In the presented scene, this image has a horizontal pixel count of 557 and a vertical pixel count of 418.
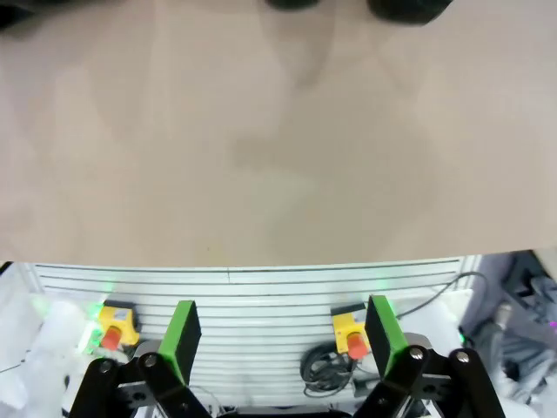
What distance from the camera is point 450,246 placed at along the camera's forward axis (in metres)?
0.404

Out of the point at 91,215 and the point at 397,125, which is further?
the point at 91,215

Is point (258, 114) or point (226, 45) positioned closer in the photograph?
point (226, 45)

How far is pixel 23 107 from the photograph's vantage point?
292 mm

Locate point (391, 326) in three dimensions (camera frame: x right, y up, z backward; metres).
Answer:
(0.043, -0.042, -0.111)

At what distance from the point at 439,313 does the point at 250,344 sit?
0.425 meters

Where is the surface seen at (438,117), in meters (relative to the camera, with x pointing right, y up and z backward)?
(0.185, 0.113, -0.322)

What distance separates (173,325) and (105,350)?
0.679m

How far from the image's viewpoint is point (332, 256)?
405 mm

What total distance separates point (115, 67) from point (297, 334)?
0.612 metres

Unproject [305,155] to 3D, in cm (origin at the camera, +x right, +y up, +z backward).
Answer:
(3.0, 6.5, -34.1)

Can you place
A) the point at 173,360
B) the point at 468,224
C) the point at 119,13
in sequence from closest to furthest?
the point at 173,360, the point at 119,13, the point at 468,224

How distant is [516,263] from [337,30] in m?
1.921

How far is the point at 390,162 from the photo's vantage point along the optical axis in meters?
0.346

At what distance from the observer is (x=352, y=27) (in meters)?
0.277

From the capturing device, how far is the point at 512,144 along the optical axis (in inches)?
13.15

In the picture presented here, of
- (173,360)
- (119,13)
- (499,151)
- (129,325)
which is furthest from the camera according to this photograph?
(129,325)

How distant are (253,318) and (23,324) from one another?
2.059ft

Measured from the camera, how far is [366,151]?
13.41 inches

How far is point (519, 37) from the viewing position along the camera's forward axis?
0.267 meters

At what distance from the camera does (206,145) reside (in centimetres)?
33.2

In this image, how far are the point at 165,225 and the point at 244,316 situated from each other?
13.22 inches
